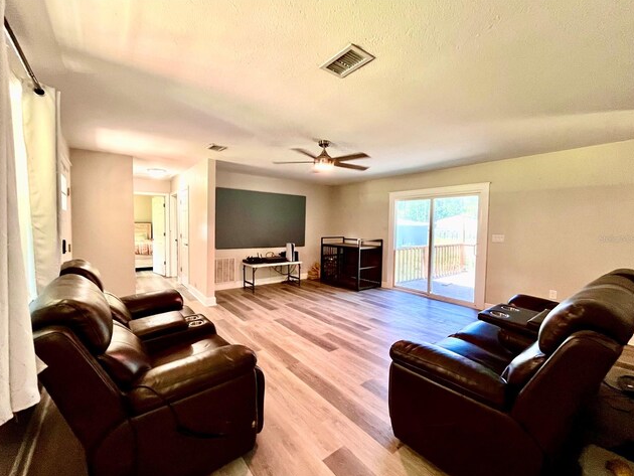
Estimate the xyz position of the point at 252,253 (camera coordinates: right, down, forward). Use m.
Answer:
(-1.39, 0.32, 5.86)

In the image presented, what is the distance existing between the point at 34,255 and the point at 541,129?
4.45 meters

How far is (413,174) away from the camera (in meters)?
5.35

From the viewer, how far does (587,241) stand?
137 inches

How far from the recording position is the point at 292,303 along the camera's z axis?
4.57 metres

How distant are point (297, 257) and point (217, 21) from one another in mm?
4938

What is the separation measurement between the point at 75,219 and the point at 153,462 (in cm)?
415

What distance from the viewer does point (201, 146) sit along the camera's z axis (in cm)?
366

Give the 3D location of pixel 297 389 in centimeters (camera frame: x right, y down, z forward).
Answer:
(-16, 120, 217)

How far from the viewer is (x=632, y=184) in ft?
10.4

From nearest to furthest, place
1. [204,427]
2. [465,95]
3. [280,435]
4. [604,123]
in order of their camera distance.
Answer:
[204,427]
[280,435]
[465,95]
[604,123]

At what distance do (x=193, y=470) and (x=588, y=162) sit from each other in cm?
497

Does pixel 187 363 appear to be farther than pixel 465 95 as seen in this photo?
No

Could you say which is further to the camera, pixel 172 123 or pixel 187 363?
pixel 172 123

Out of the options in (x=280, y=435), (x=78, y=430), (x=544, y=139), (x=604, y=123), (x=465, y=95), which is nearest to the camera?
(x=78, y=430)

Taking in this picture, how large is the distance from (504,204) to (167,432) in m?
4.82

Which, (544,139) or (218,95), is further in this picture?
(544,139)

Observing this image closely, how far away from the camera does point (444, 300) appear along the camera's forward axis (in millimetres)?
4883

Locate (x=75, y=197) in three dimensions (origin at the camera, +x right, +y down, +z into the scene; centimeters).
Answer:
(-352, -59, 398)

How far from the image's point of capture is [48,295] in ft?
3.78

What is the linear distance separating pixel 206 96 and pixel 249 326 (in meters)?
2.61

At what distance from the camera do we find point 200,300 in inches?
183

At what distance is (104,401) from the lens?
1.07 m
